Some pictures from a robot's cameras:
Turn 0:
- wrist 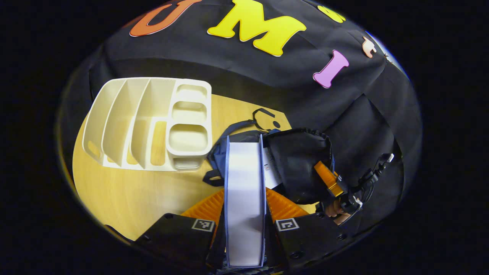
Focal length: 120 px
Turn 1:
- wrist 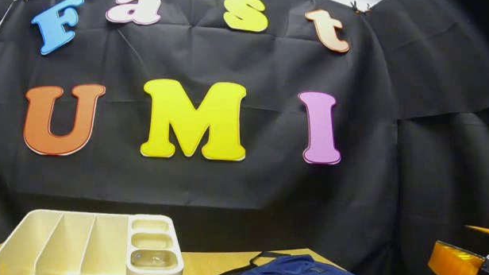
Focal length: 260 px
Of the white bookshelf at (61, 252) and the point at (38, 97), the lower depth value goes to the white bookshelf at (61, 252).
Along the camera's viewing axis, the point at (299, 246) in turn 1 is 85 centimeters out.
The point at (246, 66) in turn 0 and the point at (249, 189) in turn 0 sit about 53 centimeters from each other.
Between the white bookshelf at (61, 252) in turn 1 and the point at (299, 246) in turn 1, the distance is 79 centimeters.
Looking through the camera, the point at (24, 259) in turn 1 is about 31 centimeters away.
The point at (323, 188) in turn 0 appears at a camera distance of 27 centimeters.
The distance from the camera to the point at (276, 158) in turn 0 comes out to 38 centimeters.
